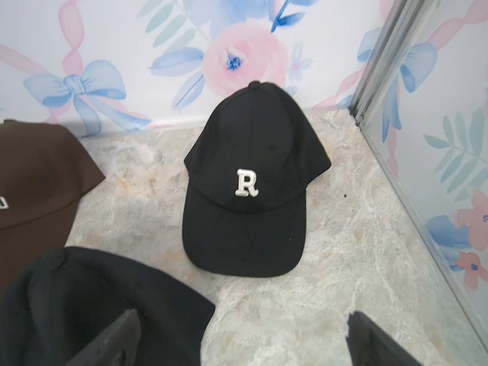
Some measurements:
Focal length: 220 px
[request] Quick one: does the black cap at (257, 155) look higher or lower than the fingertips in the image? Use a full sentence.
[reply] In the image, the black cap at (257, 155) appears higher than the fingertips.
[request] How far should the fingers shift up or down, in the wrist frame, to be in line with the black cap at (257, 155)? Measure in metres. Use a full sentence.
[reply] The up/down offset of the black cap at (257, 155) from the tool axis, in the end effector's frame, is 0.008m up.
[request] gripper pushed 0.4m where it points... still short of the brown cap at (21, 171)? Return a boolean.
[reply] false
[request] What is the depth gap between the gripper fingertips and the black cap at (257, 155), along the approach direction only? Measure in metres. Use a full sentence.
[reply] Looking down the gripper's axis, the fingertips are behind the black cap at (257, 155) by 0.208m.
